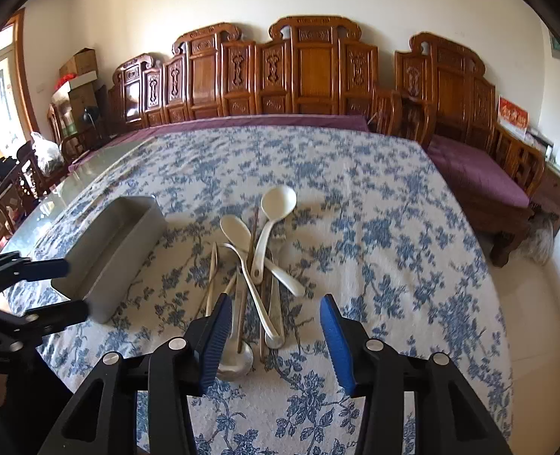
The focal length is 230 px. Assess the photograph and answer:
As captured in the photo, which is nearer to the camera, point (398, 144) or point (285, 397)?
point (285, 397)

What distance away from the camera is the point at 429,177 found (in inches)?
17.50

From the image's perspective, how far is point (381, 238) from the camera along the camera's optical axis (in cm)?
31.1

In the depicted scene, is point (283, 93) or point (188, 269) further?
point (283, 93)

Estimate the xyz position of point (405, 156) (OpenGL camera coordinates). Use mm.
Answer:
(326, 190, -523)

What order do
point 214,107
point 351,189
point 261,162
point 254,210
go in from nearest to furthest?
point 254,210 < point 351,189 < point 261,162 < point 214,107

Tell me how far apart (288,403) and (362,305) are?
0.431 feet

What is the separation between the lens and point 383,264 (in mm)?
276

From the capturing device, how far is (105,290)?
0.722ft

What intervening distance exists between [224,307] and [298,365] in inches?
5.26

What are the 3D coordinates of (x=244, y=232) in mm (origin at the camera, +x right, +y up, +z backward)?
(-48, -7, -312)

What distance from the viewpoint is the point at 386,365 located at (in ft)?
0.201

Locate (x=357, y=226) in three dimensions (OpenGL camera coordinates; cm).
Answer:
(11.4, 0.2, -33.1)

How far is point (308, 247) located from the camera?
0.306 meters

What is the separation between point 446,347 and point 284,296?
0.659 ft

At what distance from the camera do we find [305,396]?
16.7 centimetres

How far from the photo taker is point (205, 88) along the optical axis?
1.266m

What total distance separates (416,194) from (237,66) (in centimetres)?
131.0

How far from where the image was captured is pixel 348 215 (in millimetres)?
352

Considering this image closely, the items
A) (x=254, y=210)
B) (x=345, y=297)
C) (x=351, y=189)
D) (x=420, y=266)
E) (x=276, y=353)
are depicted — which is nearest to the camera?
(x=276, y=353)

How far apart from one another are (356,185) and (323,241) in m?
0.167

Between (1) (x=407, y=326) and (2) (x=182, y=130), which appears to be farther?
(2) (x=182, y=130)

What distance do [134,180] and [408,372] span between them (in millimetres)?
643
